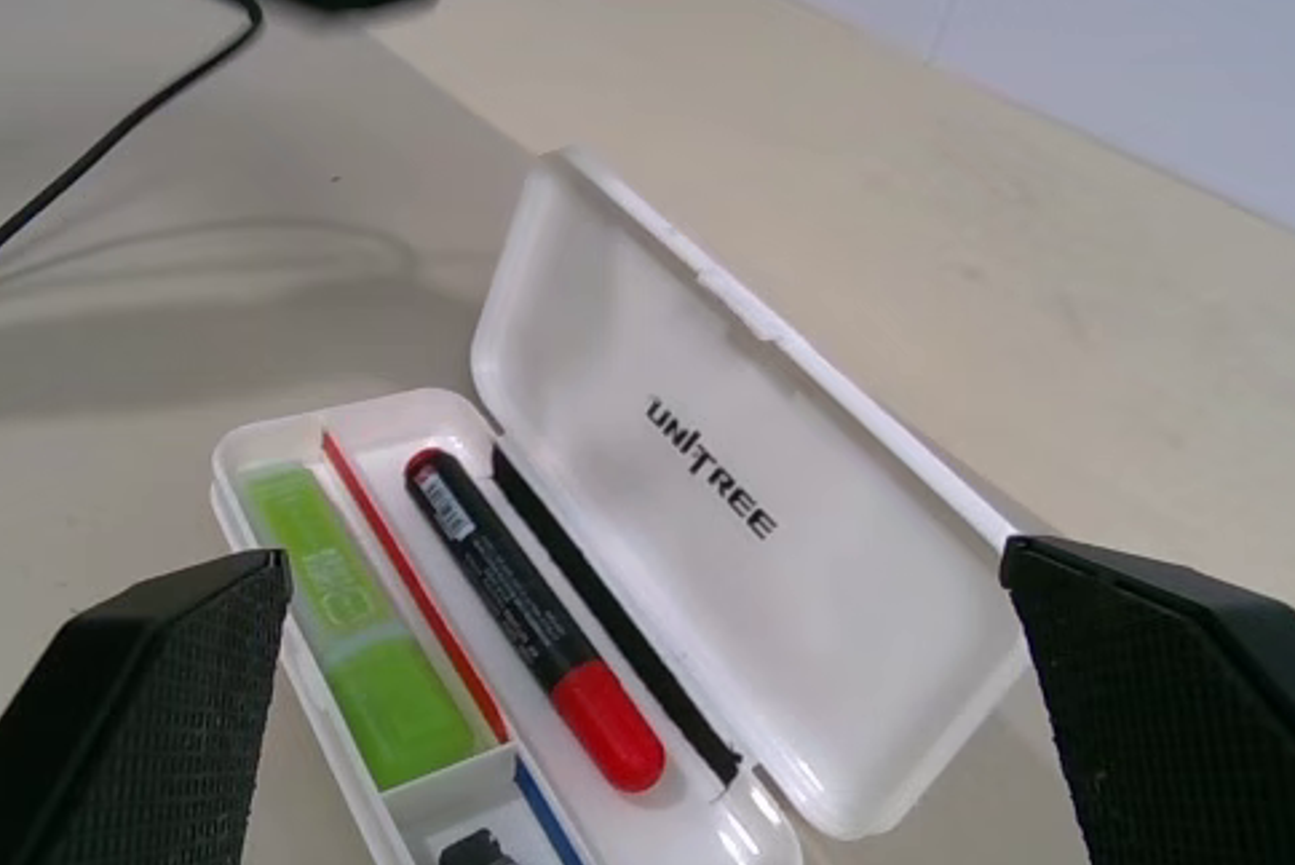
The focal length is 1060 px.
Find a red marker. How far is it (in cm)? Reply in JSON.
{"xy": [560, 654], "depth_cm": 27.3}
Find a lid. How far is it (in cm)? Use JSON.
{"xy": [798, 555], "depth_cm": 24.9}
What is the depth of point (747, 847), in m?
0.251
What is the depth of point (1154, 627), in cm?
7.7
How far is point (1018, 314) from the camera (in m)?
0.480
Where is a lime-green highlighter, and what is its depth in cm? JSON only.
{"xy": [410, 729], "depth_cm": 25.4}
